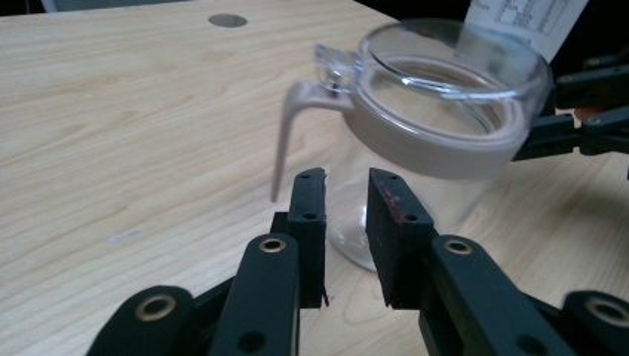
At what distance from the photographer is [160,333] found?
0.052m

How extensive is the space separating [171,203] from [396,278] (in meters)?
0.158

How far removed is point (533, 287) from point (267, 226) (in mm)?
158

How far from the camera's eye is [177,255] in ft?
0.561

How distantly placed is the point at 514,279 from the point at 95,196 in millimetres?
252

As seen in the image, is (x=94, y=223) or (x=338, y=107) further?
(x=94, y=223)

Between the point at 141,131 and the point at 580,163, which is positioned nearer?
the point at 141,131

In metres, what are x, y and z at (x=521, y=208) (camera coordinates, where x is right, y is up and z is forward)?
(0.150, -0.022, 0.232)

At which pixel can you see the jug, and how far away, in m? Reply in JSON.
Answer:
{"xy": [436, 126], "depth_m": 0.121}

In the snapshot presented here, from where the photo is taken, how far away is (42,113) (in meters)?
0.239

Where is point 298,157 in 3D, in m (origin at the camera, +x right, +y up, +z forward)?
(-0.012, 0.015, 0.240)

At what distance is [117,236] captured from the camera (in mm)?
175

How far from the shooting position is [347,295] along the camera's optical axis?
16.7cm

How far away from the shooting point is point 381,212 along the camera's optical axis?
0.287ft

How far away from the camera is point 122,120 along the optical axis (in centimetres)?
24.5

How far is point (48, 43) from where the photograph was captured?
0.314 m

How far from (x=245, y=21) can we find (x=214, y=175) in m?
0.291

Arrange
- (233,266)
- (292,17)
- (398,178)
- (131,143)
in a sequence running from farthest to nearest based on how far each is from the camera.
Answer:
(292,17)
(131,143)
(233,266)
(398,178)
